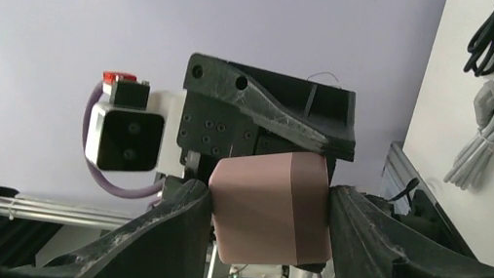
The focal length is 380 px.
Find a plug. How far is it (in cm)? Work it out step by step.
Position in the image: (271, 208)
Endpoints: (267, 154), (273, 265)
Apparent span = √((273 - 267)² + (265 - 154)²) = 111 px
Real span ≈ 4.2 cm
Depth = focal length × real span / apparent span = 380 × 4.2 / 111 = 14.4 cm
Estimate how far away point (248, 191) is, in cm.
13.7
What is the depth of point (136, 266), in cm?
6.9
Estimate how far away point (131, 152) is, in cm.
24.9
